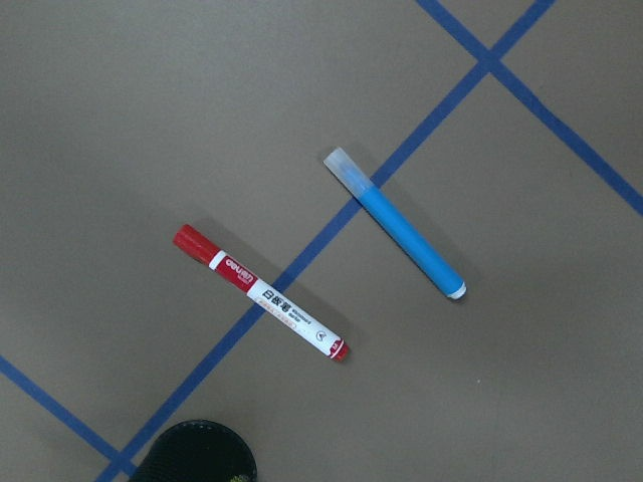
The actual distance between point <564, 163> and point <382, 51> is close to 6 inches.
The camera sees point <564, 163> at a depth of 12 inches.
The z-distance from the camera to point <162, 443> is 13 inches.
